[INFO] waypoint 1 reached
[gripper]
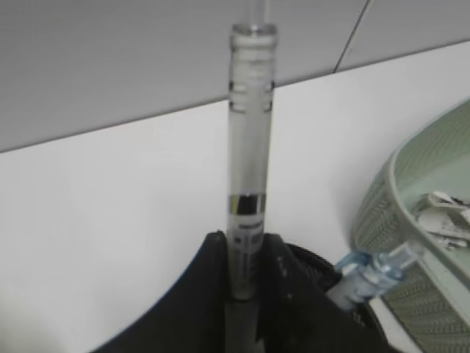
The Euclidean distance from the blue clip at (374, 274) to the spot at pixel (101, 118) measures 8.8 inches.
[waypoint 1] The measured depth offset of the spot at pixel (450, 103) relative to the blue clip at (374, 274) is 8.2 inches.
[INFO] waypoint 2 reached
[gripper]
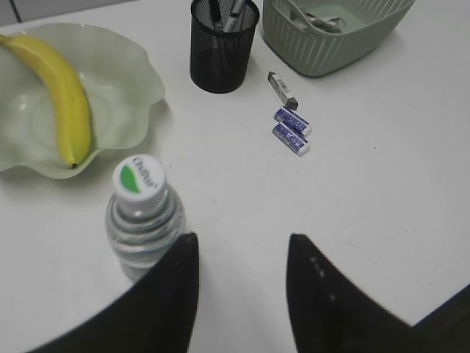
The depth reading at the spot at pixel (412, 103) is 20.3 inches.
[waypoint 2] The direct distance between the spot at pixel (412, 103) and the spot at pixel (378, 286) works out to 10.8 inches.
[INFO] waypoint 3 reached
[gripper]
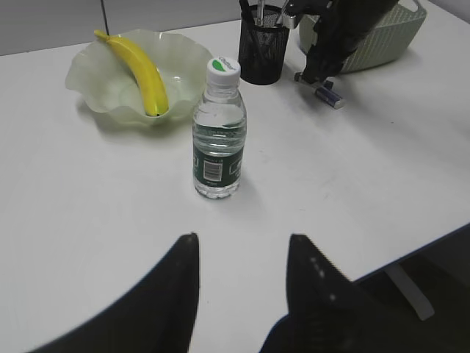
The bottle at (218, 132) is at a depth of 14.1 inches.
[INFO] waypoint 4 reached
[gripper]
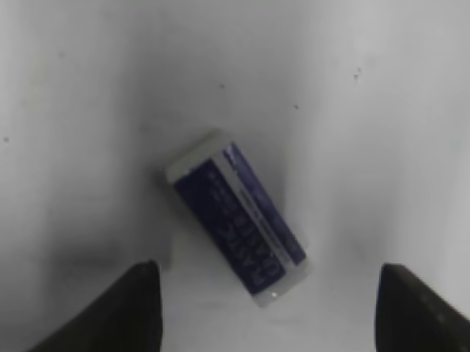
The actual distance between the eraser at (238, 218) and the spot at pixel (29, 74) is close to 2.5 inches.
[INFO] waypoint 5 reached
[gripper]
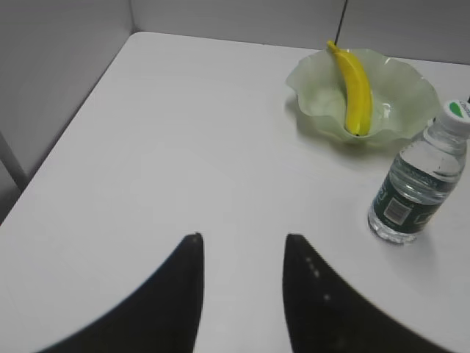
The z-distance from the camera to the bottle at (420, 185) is 13.3 inches.
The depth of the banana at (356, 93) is 21.2 inches.
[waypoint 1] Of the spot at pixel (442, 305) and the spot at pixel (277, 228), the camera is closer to the spot at pixel (442, 305).
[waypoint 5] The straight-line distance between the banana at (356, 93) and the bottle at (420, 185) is 9.3 inches.
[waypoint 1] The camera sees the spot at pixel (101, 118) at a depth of 10.8 inches.
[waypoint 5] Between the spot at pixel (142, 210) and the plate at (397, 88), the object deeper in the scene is the plate at (397, 88).
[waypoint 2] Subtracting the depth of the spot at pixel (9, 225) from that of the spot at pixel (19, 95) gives 2.9 inches.
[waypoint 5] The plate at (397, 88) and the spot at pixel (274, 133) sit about 8.6 inches from each other.
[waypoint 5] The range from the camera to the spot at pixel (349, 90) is 21.9 inches.
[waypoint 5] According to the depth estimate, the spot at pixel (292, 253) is 4.0 inches from the camera.
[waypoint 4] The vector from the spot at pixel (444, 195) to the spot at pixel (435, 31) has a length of 2.1 inches.
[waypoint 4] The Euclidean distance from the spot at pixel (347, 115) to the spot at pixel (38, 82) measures 3.3 inches.
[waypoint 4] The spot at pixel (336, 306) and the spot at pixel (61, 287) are 3.4 inches apart.
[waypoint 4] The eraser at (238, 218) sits 5.3 inches from the camera.
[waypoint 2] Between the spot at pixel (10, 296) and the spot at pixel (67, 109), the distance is 7.4 inches.
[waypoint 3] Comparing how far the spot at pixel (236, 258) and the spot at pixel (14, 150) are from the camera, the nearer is the spot at pixel (236, 258).
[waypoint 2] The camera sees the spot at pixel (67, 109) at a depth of 15.3 inches.
